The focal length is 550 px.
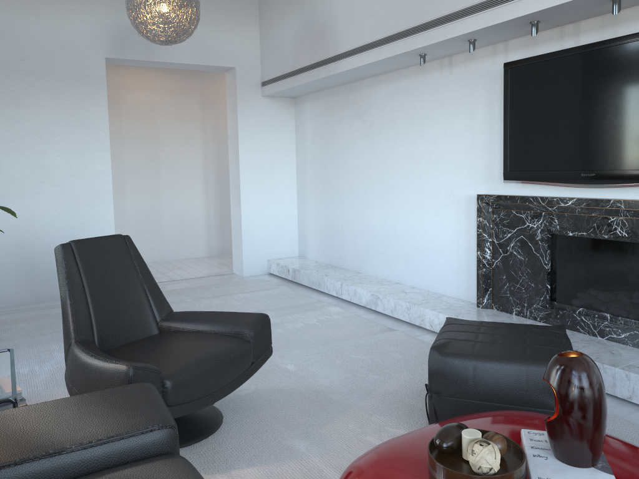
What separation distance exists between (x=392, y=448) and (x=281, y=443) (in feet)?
2.42

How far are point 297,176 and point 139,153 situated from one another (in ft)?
6.94

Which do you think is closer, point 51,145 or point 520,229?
point 520,229

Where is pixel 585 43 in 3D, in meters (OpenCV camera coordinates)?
(1.45, -0.95, 3.02)

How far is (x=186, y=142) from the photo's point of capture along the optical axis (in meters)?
7.06

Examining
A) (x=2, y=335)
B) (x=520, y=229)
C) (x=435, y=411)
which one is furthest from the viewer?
(x=2, y=335)

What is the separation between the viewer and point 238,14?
563 cm

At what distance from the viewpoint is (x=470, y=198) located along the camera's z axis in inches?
151

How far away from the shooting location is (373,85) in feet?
15.5

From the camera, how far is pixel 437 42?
137 inches

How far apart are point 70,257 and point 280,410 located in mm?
1166

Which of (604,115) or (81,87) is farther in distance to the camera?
(81,87)

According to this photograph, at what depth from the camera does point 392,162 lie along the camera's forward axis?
4.58 metres

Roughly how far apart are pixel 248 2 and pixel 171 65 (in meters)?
1.04

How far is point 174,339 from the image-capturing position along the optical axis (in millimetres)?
2483

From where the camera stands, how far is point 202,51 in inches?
216

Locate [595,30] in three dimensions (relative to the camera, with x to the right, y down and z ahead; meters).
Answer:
(1.48, -1.00, 2.97)

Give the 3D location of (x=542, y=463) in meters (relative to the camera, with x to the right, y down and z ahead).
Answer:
(0.58, 0.64, 1.43)

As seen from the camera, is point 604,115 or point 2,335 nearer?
point 604,115

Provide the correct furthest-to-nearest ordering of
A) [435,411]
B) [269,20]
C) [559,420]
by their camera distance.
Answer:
[269,20] > [435,411] > [559,420]

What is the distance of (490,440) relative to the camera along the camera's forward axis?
4.63 feet

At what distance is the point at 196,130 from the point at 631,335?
560 centimetres

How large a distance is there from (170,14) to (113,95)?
3.20 m
